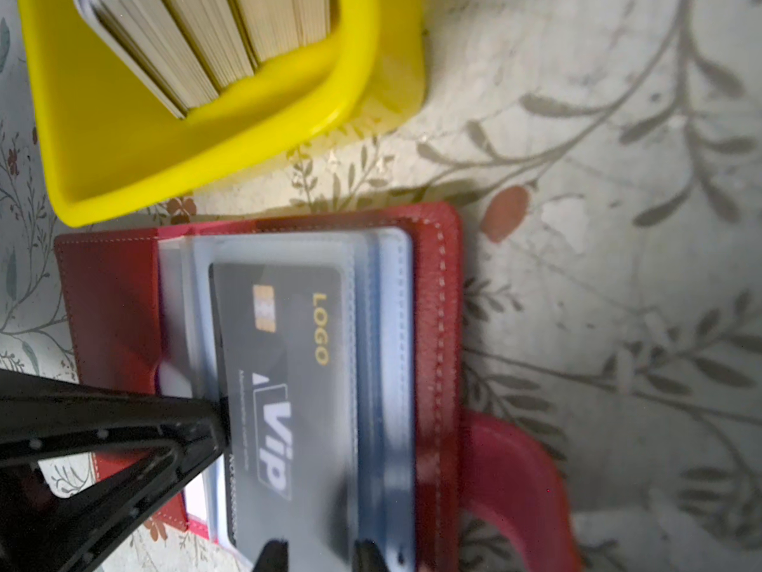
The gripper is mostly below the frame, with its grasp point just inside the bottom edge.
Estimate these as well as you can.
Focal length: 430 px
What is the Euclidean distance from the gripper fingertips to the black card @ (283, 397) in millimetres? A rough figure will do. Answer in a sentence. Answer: From the end effector fingertips to the black card @ (283, 397) it is 36 mm.
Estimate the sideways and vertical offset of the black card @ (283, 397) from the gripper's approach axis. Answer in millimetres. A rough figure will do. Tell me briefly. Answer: Move 9 mm left and 22 mm up.
